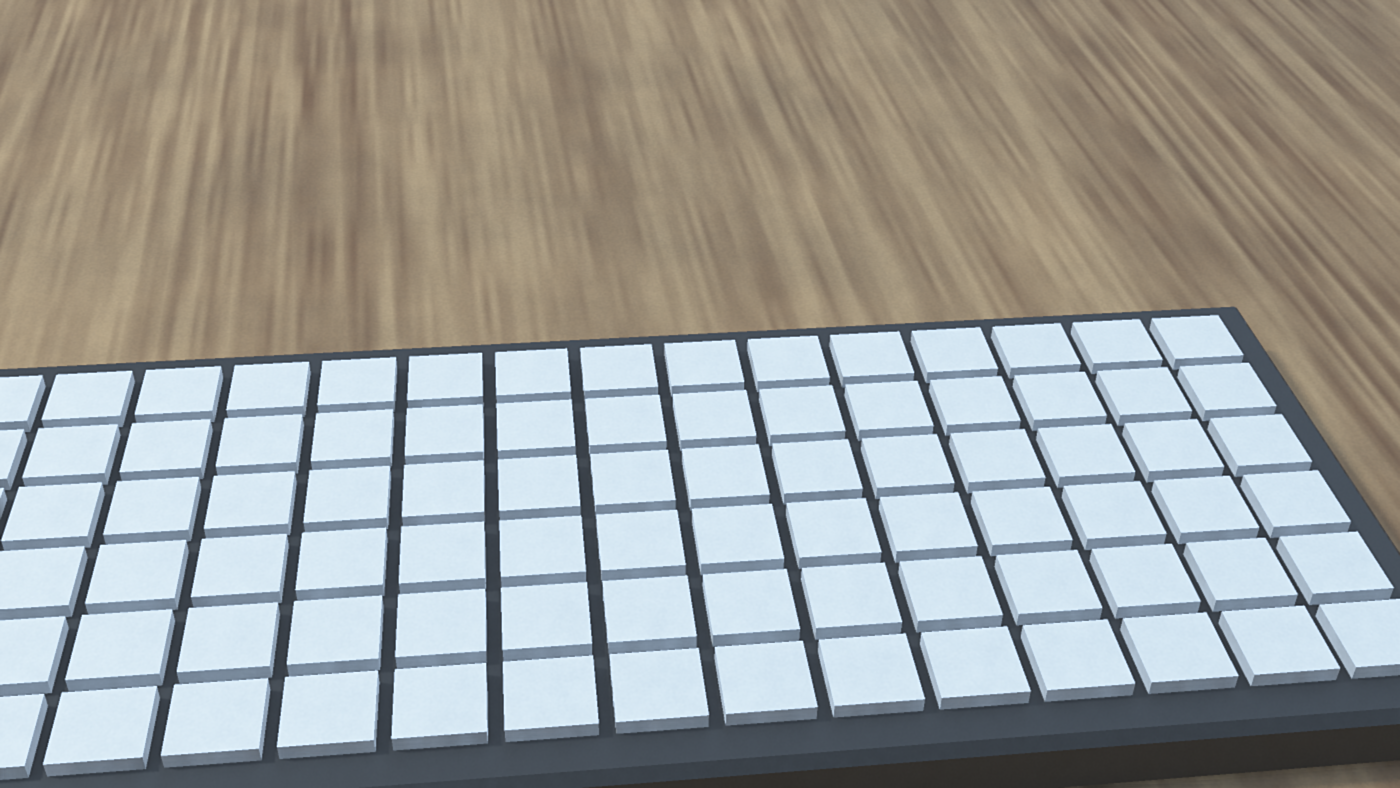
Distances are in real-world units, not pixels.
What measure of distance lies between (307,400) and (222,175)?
0.132m

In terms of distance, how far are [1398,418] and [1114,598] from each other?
11.7 cm

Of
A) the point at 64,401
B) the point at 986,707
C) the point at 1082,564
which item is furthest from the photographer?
the point at 64,401

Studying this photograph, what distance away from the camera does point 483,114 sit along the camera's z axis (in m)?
0.495

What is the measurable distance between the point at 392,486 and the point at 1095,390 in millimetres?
155

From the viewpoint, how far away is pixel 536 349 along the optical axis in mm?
374

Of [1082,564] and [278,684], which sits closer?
[278,684]

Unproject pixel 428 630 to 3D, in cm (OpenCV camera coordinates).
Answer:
(-4.9, 4.3, 29.9)

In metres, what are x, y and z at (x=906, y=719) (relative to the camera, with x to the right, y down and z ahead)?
(0.036, 0.057, 0.288)

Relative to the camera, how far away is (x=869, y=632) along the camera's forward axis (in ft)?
0.995

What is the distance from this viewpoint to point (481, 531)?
1.051 feet

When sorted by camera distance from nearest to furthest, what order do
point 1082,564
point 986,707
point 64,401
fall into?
point 986,707, point 1082,564, point 64,401

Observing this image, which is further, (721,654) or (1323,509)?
(1323,509)

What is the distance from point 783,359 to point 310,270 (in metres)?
0.134

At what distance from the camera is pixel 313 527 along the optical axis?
0.323 meters

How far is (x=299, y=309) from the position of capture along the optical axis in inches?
16.16

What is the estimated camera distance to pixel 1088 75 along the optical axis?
1.717ft

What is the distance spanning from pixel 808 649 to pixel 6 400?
0.181m

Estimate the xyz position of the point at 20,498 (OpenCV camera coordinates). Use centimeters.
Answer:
(-13.4, 2.1, 32.6)

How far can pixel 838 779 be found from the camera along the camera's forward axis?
0.283 meters

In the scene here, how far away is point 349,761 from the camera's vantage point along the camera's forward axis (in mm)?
278

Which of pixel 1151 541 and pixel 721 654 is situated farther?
pixel 1151 541

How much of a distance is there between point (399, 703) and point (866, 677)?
82mm
